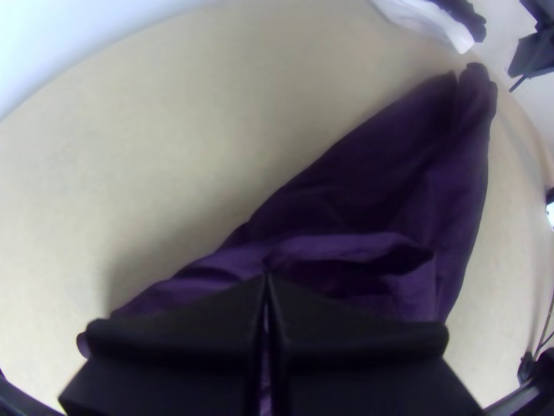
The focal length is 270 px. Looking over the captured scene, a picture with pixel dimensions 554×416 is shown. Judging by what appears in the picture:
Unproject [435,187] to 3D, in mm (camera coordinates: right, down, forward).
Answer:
(139, -18, 203)

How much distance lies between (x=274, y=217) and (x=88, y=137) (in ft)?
0.674

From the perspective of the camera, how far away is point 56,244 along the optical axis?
0.564 ft

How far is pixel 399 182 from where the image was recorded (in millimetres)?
208

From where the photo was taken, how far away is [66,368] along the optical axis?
137 mm

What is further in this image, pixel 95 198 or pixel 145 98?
pixel 145 98

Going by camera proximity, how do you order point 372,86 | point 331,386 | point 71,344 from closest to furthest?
point 331,386 → point 71,344 → point 372,86

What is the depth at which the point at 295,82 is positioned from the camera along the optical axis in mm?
278

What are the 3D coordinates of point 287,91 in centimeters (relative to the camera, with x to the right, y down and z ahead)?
(1.2, -12.7, 27.1)

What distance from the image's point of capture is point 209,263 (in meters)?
0.150

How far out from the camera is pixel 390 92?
0.306m

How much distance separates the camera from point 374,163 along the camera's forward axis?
21.8cm

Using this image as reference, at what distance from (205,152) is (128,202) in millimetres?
80

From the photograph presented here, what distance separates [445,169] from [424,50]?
348mm

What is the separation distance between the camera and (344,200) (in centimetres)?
19.4

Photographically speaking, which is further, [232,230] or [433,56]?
[433,56]

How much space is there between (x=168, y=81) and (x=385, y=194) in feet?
0.812

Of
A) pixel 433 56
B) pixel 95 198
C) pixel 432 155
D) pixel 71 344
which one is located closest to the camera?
pixel 71 344

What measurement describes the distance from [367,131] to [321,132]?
0.049 metres

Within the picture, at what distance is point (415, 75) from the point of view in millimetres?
340

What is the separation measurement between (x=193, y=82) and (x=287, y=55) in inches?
4.90

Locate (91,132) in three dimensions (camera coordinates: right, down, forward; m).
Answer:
(-0.188, -0.079, 0.214)
